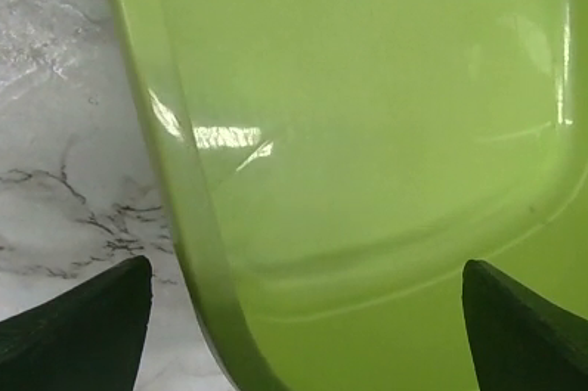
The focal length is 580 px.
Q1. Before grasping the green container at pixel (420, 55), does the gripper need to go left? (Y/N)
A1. N

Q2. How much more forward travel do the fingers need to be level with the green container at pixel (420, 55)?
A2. approximately 0.142 metres

